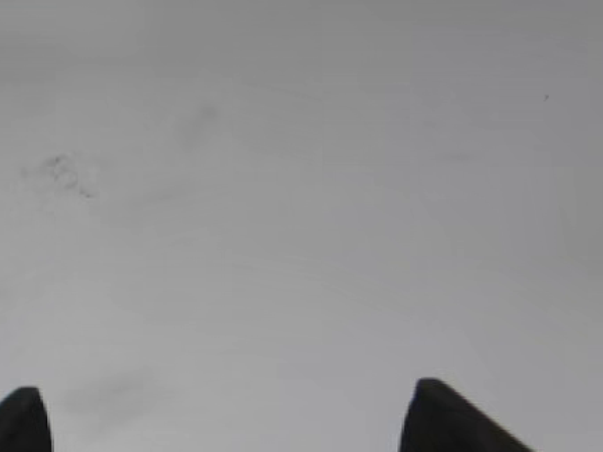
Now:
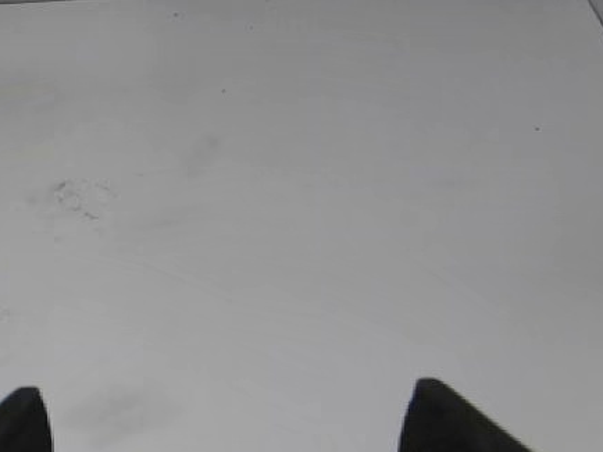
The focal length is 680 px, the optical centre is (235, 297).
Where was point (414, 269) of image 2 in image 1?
[415, 251]
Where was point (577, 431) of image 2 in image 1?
[576, 420]
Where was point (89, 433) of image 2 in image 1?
[85, 419]
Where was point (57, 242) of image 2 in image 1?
[50, 221]
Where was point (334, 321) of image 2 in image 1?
[333, 305]
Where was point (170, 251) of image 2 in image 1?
[166, 230]
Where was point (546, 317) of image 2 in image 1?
[548, 302]
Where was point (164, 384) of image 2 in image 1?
[161, 369]
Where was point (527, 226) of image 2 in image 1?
[530, 206]
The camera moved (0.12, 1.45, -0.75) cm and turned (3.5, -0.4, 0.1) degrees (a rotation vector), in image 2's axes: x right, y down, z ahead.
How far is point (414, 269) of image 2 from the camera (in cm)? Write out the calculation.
In image 1: (415, 251)
Lens distortion: small
Without the rotation = (415, 251) rotated by (-3.5, 0.4, -0.1) degrees = (420, 292)
Parallax in y = 292 − 269 = 23 px
Pixels from centre = 292 − 297 = -5 px
Depth = (focal length × move down − pixels from centre × move ahead) / parallax = (680 × 1.45 − (-5) × (-0.75)) / 23 = (986 − 3.75) / 23 = 982.25 / 23 = 42.7 cm
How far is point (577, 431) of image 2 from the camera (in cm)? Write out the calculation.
In image 1: (576, 420)
Lens distortion: small
Without the rotation = (576, 420) rotated by (-3.5, 0.4, -0.1) degrees = (587, 463)
Parallax in y = 463 − 431 = 32 px
Pixels from centre = 463 − 297 = 166 px
Depth = (focal length × move down − pixels from centre × move ahead) / parallax = (680 × 1.45 − 166 × (-0.75)) / 32 = (986 − (-124.5)) / 32 = 1110.5 / 32 = 34.7 cm
